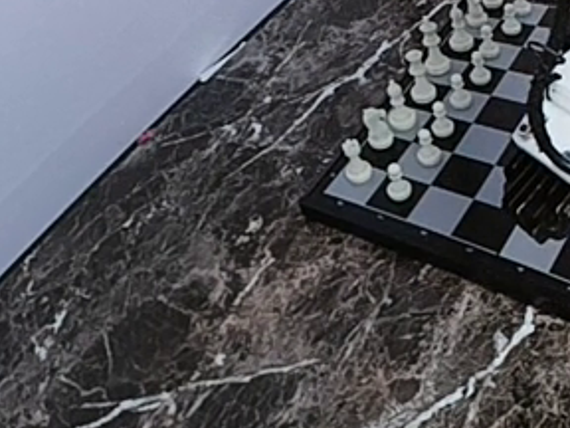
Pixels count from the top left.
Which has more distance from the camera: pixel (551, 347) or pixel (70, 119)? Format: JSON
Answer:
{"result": "pixel (70, 119)"}
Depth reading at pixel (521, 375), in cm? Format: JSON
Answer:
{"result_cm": 34.2}
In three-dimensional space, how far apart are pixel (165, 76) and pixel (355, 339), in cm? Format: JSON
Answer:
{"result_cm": 35.8}
